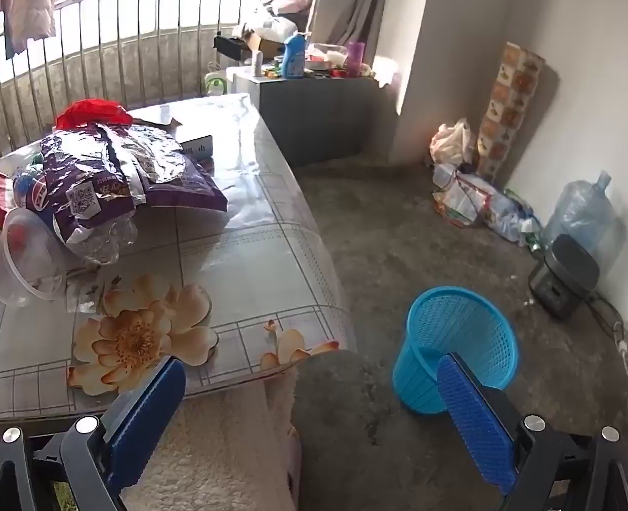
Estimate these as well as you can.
Of pixel (138,452) and pixel (145,258), which is a longer way from the camera? Answer: pixel (145,258)
Of pixel (372,92) and pixel (458,416), which is a longer way from the camera? Answer: pixel (372,92)
Of pixel (171,28) and pixel (292,116), which is a longer way from the camera? Answer: pixel (171,28)
depth from camera for pixel (361,234)
Give it in cm. Round it. Don't use digits. Answer: one hundred four centimetres
How far off is pixel (361,234) from pixel (458,416)? Give it in cm. Round it. Don't use digits. Answer: ninety-seven centimetres
Calculate the distance from pixel (372,92) to pixel (145,258). Give it in cm. Round it. Don't use digits. Answer: one hundred thirty-four centimetres
